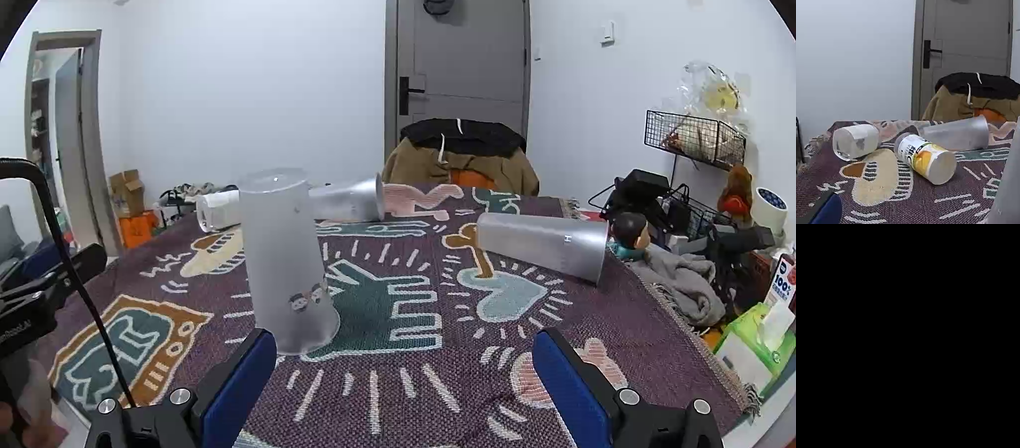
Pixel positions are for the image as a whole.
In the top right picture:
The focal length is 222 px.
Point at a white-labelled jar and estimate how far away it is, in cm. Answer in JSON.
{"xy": [855, 140], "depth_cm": 42.3}
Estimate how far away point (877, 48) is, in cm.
168.4
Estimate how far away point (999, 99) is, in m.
1.206
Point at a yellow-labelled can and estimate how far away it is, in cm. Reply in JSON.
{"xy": [926, 158], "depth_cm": 37.1}
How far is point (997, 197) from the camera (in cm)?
25.2
